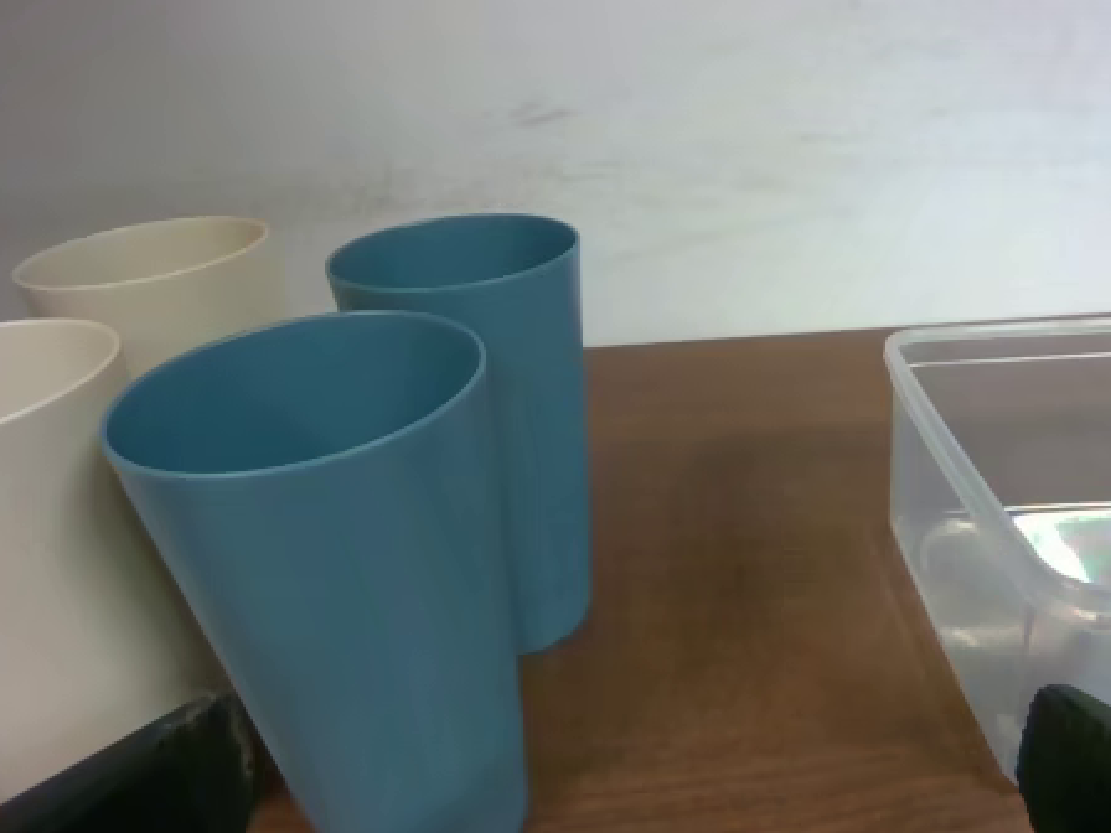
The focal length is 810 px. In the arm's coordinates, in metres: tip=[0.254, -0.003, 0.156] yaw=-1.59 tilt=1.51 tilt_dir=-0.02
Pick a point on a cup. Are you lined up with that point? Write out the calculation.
Cup: at (412, 259)
Spot straight below the gripper: below the image
Offset right in the image ≈ -0.096 m
Offset up in the image ≈ 0.258 m
Image right, in the arm's axes = (cos(yaw), sin(yaw)) = (cos(-1.59), sin(-1.59)) = (-0.019, -1.000)
Image up, in the arm's axes = (-sin(yaw), cos(yaw)) = (1.000, -0.019)
Move = offset right × image right + offset up × image up = -0.096 × (-0.019, -1.000) + 0.258 × (1.000, -0.019) = (0.260, 0.091) m
Goal = tip + move = (0.254, -0.003) + (0.260, 0.091) = (0.514, 0.088) m
Length of the move = √(0.260² + 0.091²) = 0.275 m
Lined up (within 0.02 m)? 0.275 ≥ 0.02, so no
